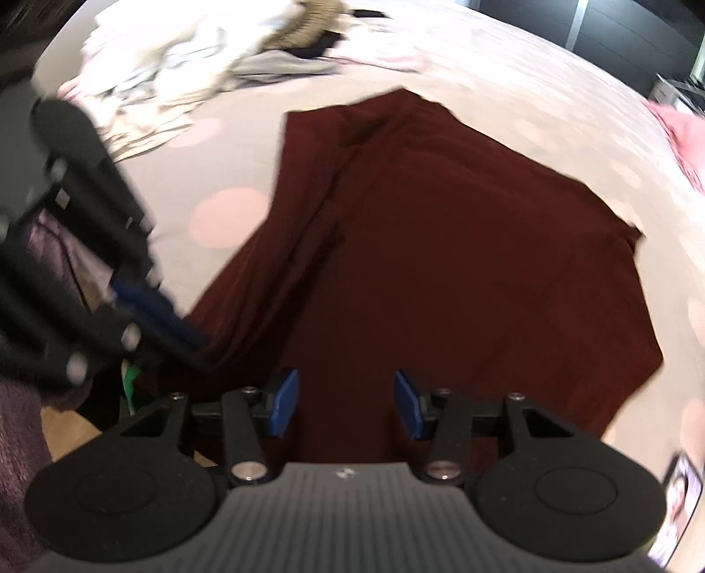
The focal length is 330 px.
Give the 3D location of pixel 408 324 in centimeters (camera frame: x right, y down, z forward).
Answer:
(3.7, 1.8, 20.9)

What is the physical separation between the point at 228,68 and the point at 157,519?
504 mm

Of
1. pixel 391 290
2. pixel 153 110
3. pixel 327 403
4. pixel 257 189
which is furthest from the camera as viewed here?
pixel 153 110

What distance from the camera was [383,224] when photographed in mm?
250

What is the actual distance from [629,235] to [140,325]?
40.1 cm

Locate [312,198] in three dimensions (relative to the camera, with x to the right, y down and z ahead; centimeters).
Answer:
(-3.0, -7.6, 24.7)

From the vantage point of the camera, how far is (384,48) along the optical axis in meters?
0.438

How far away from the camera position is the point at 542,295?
0.221 metres

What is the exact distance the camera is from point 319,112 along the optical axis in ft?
0.994

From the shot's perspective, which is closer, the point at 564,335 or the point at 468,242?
the point at 564,335

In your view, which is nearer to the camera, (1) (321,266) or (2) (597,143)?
(1) (321,266)

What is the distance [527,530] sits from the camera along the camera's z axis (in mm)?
37

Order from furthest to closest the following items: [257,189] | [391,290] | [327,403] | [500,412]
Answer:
[257,189] → [391,290] → [327,403] → [500,412]

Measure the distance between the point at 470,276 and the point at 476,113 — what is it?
291 mm

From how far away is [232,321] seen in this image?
18.5 centimetres

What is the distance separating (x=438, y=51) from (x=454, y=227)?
538mm

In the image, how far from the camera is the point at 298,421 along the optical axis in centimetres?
17.7

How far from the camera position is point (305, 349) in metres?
0.196

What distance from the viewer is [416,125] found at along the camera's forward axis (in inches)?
12.80

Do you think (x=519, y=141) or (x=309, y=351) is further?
(x=519, y=141)

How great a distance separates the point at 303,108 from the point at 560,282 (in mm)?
339

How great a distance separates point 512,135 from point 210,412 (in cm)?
44.7

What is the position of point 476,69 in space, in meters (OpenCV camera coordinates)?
(0.241, -0.434, 0.486)
